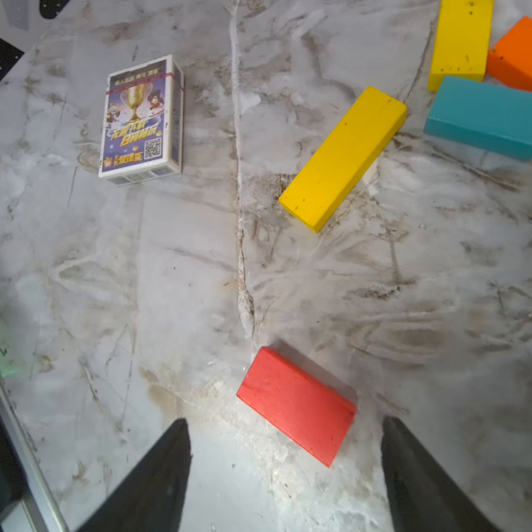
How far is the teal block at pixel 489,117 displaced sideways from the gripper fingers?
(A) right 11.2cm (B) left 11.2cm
A
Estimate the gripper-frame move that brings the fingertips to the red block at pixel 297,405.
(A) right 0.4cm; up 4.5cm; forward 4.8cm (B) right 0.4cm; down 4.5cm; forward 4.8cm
B
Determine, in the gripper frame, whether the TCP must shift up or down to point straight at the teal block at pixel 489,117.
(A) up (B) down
A
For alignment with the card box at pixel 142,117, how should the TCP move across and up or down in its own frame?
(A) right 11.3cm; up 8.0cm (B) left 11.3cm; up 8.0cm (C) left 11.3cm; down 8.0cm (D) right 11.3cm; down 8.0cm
B
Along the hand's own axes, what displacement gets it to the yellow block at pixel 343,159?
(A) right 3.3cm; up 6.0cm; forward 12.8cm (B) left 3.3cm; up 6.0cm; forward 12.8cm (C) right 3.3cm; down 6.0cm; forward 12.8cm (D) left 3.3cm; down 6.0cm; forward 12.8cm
A
